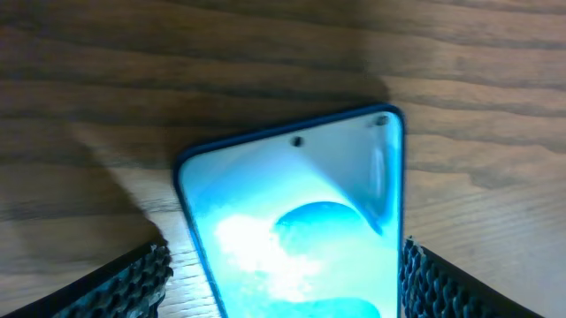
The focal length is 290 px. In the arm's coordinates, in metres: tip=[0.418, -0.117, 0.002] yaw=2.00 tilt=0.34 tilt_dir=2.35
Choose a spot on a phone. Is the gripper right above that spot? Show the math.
Phone: at (289, 189)
Spot straight below the gripper: (278, 252)
Gap right in the picture ~ 0.003 m
Gap up in the picture ~ 0.024 m
Picture right, in the arm's axes = (cos(yaw), sin(yaw)) = (cos(2.00), sin(2.00)) = (-0.416, 0.909)
Picture up, in the arm's axes = (-sin(yaw), cos(yaw)) = (-0.909, -0.416)
Move = gap right * picture right + gap up * picture up = 0.003 * (-0.416, 0.909) + 0.024 * (-0.909, -0.416) = (-0.023, -0.007) m
Target = tip + move = (0.418, -0.117) + (-0.023, -0.007) = (0.395, -0.124) m
Distance to move = sqrt((-0.023)**2 + (-0.007)**2) = 0.024 m
Lined up (within 0.02 m)? 0.024 >= 0.02, so no
